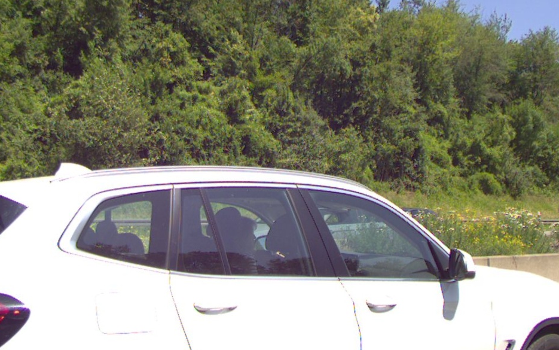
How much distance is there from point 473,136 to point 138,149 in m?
33.3

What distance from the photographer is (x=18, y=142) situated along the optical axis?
1168 inches

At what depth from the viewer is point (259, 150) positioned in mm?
41700

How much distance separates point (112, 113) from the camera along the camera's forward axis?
3160 centimetres

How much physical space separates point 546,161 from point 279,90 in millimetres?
34997

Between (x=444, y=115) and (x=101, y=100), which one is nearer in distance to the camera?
(x=101, y=100)

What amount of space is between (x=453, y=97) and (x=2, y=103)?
5136cm

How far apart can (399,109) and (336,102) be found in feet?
17.9

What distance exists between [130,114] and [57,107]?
15.5ft

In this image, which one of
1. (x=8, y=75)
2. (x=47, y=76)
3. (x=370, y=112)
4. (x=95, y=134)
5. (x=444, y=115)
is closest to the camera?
(x=95, y=134)

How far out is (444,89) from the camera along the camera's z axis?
62.6 m

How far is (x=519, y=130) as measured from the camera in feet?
201

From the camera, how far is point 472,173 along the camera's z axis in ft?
182

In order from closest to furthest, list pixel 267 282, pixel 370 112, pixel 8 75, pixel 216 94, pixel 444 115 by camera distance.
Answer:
pixel 267 282 < pixel 8 75 < pixel 216 94 < pixel 370 112 < pixel 444 115

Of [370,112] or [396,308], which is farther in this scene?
[370,112]

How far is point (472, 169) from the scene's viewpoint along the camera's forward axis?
56.2 metres

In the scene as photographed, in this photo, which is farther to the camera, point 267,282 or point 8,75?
point 8,75

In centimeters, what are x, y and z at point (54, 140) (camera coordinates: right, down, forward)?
(-1310, -193, 3300)

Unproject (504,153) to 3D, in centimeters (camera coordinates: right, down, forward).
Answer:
(2077, -185, 5844)

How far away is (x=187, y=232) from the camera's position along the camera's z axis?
13.8ft

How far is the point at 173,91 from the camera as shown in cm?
4167

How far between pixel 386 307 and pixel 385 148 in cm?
4525

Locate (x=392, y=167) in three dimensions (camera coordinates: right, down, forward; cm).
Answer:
(981, -61, 5383)
